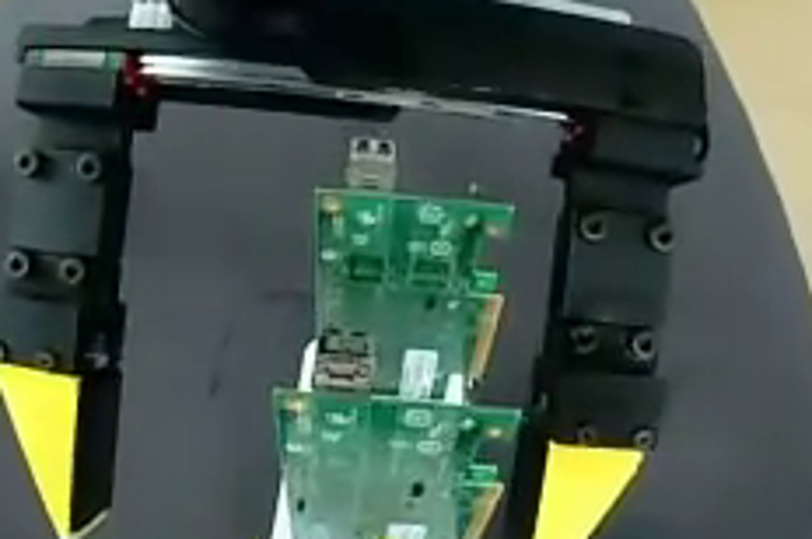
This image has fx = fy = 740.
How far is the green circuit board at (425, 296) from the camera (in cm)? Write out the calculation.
Real span ≈ 6.8 cm
Endpoints: (315, 287), (500, 303)
Apparent span = sqrt((500 - 315)^2 + (303 - 287)^2) = 186 px
Distance from the camera = focal length * real span / apparent span = 740 * 6.8 / 186 = 27.1 cm
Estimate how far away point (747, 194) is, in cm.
45.0
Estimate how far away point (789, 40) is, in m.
2.003
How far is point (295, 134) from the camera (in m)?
0.483
